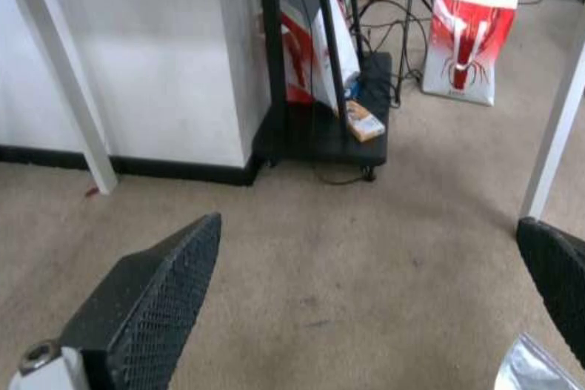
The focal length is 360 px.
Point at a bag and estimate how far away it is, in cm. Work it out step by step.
Location: (472, 21)
Edge pixels: (429, 36), (499, 50)
Apparent size = √((499 - 429)² + (50 - 36)²) = 71 px
Actual size ≈ 26.3 cm
Distance = focal length · actual size / apparent size = 360 · 26.3 / 71 = 133.4 cm
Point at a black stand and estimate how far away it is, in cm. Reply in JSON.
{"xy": [302, 132], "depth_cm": 116.7}
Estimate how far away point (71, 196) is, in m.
1.091
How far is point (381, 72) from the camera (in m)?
1.445
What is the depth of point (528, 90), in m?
1.548
